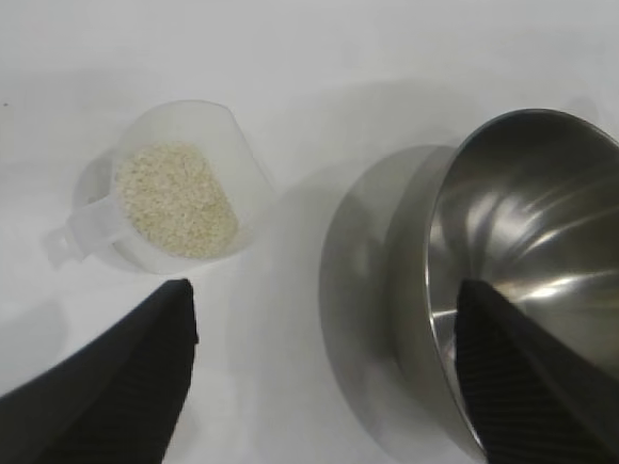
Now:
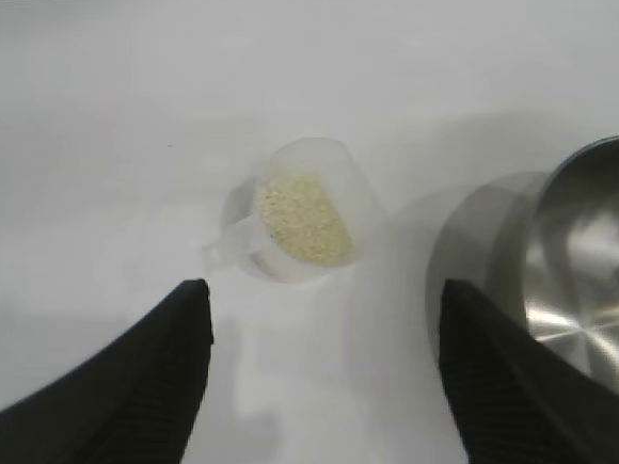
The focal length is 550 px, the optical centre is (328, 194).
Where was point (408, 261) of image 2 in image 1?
[302, 244]
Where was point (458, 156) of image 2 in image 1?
[356, 127]
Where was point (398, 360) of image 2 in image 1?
[291, 355]
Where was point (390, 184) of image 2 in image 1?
[282, 157]
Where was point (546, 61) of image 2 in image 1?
[445, 29]
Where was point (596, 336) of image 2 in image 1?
hidden
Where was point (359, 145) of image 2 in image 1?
[247, 112]
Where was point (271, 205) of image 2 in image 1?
[138, 182]
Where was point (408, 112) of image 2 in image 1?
[302, 76]
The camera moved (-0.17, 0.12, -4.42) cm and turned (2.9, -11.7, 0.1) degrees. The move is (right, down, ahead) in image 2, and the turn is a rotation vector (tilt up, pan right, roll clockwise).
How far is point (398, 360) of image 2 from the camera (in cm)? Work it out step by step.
Same point in image 1: (291, 355)
Lens distortion: small
Corrected for the turn = (291, 355) rotated by (-2.9, 11.7, -0.1) degrees = (405, 387)
Shift in y = 387 - 360 = 27 px
Pixels from centre = 387 - 194 = 193 px
Depth = (focal length * move down - pixels from centre * move ahead) / shift = (550 * 0.12 - 193 * (-4.42)) / 27 = (66 - (-853.06)) / 27 = 919.06 / 27 = 34.0 cm
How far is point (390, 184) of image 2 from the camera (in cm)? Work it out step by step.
Same point in image 1: (282, 157)
Lens distortion: small
Corrected for the turn = (282, 157) rotated by (-2.9, 11.7, -0.1) degrees = (395, 185)
Shift in x = 395 - 390 = 5 px, too small to triangulate
Depth: about 37.8 cm
